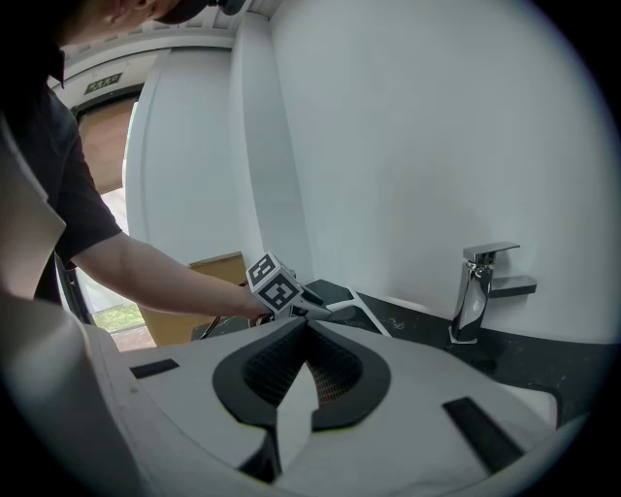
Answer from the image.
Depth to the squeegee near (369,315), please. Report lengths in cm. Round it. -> 33 centimetres.
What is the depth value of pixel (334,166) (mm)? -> 407 millimetres.
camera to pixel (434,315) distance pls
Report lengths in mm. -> 266 millimetres.
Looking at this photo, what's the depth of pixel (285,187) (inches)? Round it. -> 21 inches.
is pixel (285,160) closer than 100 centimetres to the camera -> Yep.
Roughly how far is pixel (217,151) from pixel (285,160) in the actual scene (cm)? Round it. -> 51 centimetres.
